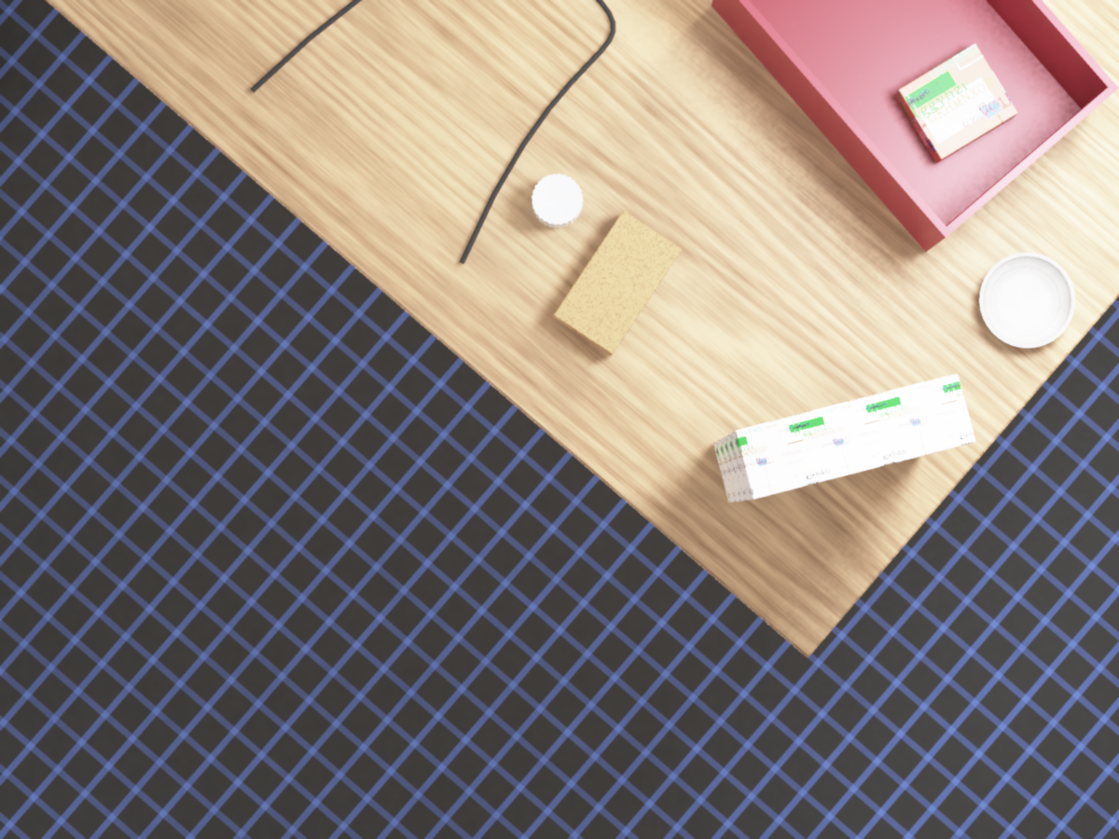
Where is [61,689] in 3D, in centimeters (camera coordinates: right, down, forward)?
(-62.1, 33.7, 317.9)

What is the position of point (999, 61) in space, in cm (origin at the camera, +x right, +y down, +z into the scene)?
(40.3, -32.8, 233.4)

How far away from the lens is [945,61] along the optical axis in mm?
2334

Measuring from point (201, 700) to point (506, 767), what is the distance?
1.277 feet

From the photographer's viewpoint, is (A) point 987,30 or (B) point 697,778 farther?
(B) point 697,778

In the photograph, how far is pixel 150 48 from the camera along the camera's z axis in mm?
2338

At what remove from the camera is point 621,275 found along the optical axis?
230.2 cm

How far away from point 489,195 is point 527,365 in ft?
0.526

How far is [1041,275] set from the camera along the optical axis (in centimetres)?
232.3

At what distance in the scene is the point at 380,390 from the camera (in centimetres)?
319.4

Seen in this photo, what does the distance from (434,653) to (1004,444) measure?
760 millimetres

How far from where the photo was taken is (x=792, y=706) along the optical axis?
317.7cm

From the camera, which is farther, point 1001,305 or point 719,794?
point 719,794

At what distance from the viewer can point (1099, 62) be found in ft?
7.667

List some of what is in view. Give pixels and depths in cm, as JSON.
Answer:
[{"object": "cap", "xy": [557, 200], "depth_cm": 230.0}, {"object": "bowl", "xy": [1027, 300], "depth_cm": 232.4}]

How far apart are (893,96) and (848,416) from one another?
0.430m

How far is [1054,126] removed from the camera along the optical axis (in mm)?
2332
